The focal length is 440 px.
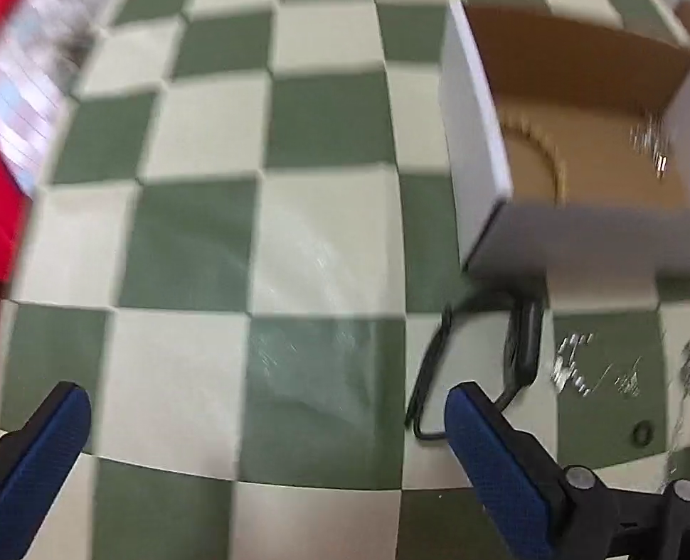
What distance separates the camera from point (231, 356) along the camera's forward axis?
200 millimetres

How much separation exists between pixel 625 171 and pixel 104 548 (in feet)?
1.190

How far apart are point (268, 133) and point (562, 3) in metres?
0.281

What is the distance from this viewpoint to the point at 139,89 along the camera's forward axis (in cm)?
25.9

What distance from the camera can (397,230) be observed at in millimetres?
219

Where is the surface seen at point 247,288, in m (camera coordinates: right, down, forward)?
(-0.048, 0.004, 0.211)

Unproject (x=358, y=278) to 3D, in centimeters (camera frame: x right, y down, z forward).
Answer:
(0.7, 0.0, 21.1)

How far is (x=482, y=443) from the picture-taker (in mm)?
95

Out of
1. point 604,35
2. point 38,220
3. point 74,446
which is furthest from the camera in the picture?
point 38,220

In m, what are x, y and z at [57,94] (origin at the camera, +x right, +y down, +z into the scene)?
(-0.237, -0.158, 0.285)

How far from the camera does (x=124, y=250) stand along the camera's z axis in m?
0.219

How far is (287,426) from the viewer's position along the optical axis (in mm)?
189

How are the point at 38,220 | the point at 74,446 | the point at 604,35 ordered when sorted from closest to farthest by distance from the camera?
the point at 74,446 < the point at 604,35 < the point at 38,220

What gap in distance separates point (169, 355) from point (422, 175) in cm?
16.1

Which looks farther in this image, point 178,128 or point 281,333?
point 178,128

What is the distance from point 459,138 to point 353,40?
0.124m

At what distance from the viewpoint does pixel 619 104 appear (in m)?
0.236

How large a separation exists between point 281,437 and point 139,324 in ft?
0.304

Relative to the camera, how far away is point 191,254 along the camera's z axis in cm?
21.7

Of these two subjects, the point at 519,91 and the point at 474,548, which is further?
the point at 519,91

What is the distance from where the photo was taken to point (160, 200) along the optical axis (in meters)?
0.229

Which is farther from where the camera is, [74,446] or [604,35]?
[604,35]

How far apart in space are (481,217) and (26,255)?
257mm
